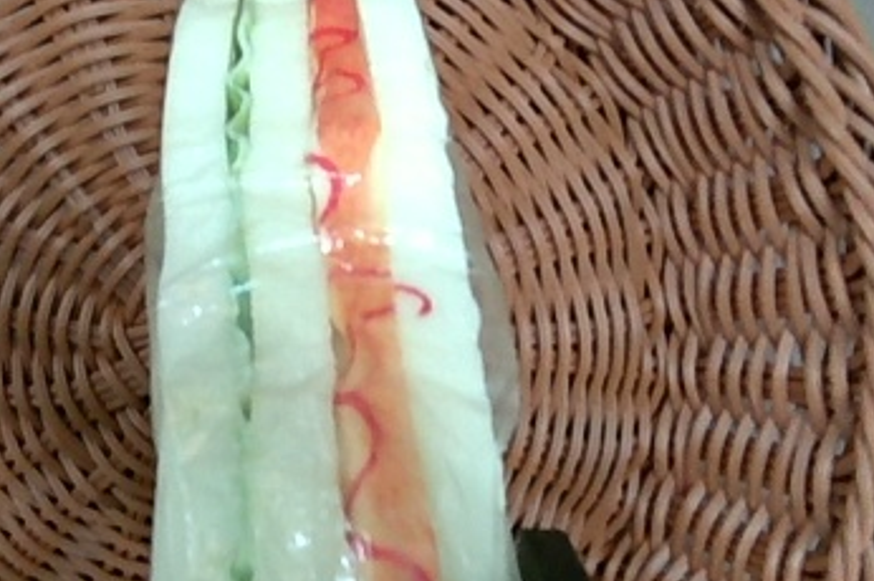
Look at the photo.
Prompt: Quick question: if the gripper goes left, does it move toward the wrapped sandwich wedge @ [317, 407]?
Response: nope

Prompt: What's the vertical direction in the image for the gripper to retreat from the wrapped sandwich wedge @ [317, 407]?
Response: down

